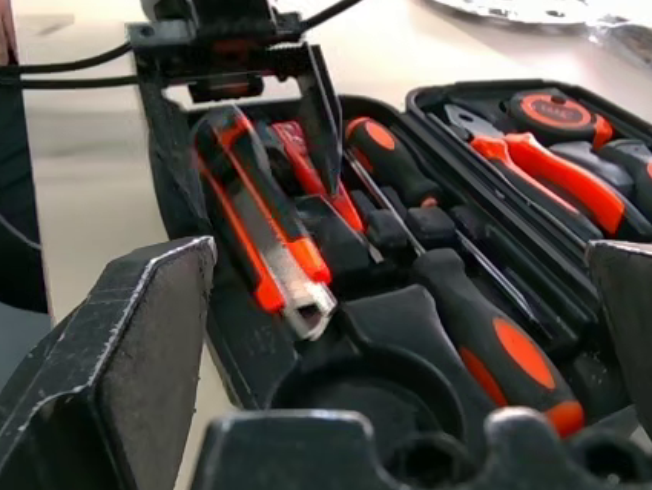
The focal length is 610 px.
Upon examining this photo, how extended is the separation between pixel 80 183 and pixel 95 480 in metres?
0.271

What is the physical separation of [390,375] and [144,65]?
0.540 feet

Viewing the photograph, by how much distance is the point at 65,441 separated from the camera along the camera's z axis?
0.194 ft

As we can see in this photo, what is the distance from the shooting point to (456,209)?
0.281 m

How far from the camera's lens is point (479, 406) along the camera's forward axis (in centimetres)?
19.1

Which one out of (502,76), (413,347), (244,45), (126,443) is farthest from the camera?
(502,76)

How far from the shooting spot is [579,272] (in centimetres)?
23.6

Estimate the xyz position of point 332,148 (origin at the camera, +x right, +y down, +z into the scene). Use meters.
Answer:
(0.003, -0.045, 0.284)

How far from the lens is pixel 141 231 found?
0.288 m

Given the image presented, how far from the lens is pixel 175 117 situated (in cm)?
25.8

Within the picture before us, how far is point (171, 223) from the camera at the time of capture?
26.5cm

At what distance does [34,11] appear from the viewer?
1.773ft

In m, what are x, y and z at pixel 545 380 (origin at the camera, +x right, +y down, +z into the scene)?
(0.073, 0.045, 0.198)

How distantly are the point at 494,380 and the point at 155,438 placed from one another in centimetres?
15.3

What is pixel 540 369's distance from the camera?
20.1 centimetres

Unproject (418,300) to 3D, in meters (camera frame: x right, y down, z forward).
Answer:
(0.035, 0.021, 0.226)

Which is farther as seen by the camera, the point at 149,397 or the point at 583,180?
the point at 583,180

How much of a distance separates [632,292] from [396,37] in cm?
52.6

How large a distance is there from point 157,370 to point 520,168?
29.2 centimetres

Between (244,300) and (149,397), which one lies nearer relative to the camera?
(149,397)

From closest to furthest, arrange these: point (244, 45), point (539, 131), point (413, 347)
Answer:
point (413, 347)
point (244, 45)
point (539, 131)

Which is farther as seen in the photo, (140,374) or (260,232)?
(260,232)

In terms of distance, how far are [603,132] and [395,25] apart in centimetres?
30.0
